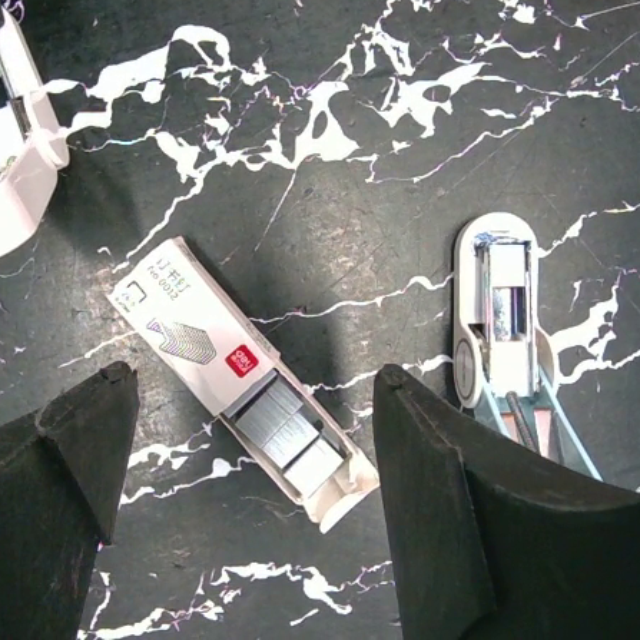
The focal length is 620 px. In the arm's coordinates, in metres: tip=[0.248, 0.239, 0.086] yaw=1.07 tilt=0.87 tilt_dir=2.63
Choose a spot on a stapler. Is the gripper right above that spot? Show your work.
Stapler: pixel (507, 367)
Spot straight below the gripper: (255, 355)
Error right in the picture ~ 0.083 m
Error up in the picture ~ -0.005 m
Picture right, in the arm's axes = (cos(yaw), sin(yaw)) = (cos(1.07), sin(1.07)) = (0.480, 0.877)
Picture up, in the arm's axes = (-sin(yaw), cos(yaw)) = (-0.877, 0.480)
Move = error right * picture right + error up * picture up = 0.083 * (0.480, 0.877) + (-0.005) * (-0.877, 0.480) = (0.044, 0.070) m
New position = tip + move = (0.248, 0.239) + (0.044, 0.070) = (0.292, 0.309) m
Length of the move = sqrt(0.044**2 + 0.070**2) = 0.083 m
Lined up (within 0.02 m)? 0.083 >= 0.02, so no
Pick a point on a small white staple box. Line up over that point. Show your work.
Small white staple box: pixel (182, 314)
Spot straight below the gripper: (255, 355)
Error right in the picture ~ -0.022 m
Error up in the picture ~ 0.014 m
Picture right, in the arm's axes = (cos(yaw), sin(yaw)) = (cos(1.07), sin(1.07)) = (0.480, 0.877)
Picture up, in the arm's axes = (-sin(yaw), cos(yaw)) = (-0.877, 0.480)
Move = error right * picture right + error up * picture up = -0.022 * (0.480, 0.877) + 0.014 * (-0.877, 0.480) = (-0.023, -0.013) m
New position = tip + move = (0.248, 0.239) + (-0.023, -0.013) = (0.225, 0.226) m
Length of the move = sqrt((-0.023)**2 + (-0.013)**2) = 0.026 m
Lined up to begin with (within 0.02 m)? 0.026 >= 0.02, so no
